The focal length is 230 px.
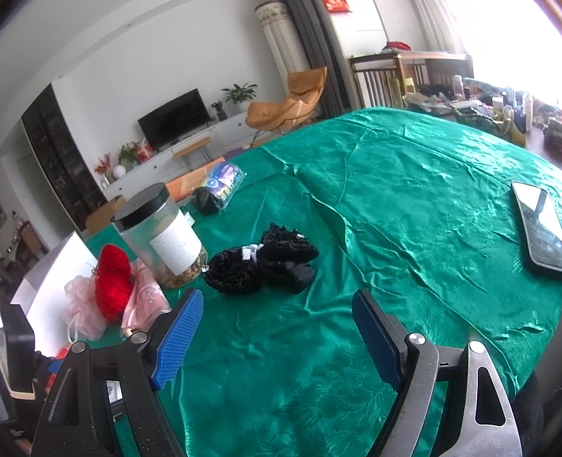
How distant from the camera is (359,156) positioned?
1.313 feet

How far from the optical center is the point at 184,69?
7.131 ft

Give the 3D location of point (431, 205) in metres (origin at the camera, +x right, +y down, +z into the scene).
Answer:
(0.187, -0.029, 0.244)

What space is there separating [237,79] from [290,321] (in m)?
3.00

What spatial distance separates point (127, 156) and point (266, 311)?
3.15 m

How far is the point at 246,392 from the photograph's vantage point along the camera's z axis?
0.15m

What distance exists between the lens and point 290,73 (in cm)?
216.9

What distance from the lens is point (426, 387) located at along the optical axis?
0.150 ft

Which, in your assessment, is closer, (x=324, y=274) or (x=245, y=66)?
(x=324, y=274)

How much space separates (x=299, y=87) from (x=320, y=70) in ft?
1.09

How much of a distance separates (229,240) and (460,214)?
30.7cm

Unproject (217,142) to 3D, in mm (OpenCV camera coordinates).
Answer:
(-765, -1045, 2620)

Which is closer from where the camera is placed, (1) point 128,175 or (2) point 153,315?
(2) point 153,315

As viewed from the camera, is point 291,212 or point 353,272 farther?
point 291,212

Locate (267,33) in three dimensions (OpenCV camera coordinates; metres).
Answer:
(-0.146, -2.338, 2.037)

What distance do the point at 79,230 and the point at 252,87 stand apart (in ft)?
10.76

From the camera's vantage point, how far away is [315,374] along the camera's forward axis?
147 mm

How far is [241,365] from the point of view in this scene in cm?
17.0

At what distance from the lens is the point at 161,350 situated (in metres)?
0.07

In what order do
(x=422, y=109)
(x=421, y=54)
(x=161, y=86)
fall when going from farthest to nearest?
(x=161, y=86), (x=421, y=54), (x=422, y=109)

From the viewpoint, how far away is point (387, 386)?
121 mm

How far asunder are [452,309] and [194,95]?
304.7 cm

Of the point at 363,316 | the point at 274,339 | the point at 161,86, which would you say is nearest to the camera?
the point at 363,316
